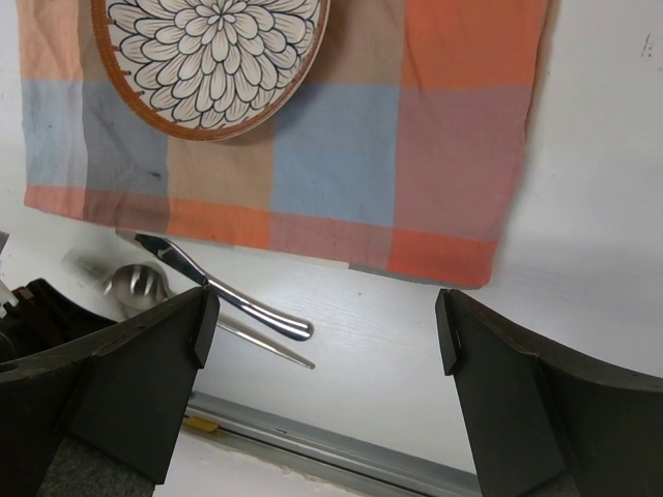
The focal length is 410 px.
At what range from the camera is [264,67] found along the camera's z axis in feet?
1.052

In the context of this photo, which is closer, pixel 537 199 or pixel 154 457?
pixel 154 457

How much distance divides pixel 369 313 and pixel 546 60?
0.741ft

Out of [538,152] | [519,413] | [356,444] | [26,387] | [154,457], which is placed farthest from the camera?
[356,444]

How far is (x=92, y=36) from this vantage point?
0.369m

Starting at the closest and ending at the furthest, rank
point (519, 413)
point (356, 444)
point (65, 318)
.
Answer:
point (519, 413) → point (65, 318) → point (356, 444)

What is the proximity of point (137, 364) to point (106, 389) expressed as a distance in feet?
0.042

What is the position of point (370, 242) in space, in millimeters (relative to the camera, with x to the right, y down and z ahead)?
(23, -2, 321)

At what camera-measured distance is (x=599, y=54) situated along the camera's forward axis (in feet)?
0.861

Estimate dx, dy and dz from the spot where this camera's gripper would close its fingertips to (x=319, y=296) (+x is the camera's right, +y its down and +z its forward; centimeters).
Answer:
(-1.2, 2.5, 20.3)

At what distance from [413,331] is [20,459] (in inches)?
11.50

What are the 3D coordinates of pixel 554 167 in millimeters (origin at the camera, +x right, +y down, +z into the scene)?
(149, -55, 281)

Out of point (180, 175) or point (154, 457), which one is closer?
point (154, 457)

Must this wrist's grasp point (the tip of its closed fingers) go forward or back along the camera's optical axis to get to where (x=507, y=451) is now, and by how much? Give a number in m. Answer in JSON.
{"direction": "back", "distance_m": 0.056}

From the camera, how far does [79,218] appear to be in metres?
0.403

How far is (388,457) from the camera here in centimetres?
36.0

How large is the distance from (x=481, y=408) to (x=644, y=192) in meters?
0.242

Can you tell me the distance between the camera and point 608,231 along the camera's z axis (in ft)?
0.913

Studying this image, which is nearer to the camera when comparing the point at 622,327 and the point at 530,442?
the point at 530,442

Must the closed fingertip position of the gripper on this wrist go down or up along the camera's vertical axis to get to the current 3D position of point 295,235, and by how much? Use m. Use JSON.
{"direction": "up", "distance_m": 0.027}

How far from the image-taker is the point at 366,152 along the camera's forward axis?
0.311m

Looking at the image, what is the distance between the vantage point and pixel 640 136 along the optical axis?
26.4 centimetres

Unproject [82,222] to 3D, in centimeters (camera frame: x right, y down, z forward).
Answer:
(-26.7, -2.4, 41.6)

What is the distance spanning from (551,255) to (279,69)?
247 millimetres

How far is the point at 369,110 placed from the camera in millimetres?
304

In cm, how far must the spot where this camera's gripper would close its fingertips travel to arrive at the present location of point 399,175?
17.9

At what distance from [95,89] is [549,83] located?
38.7 centimetres
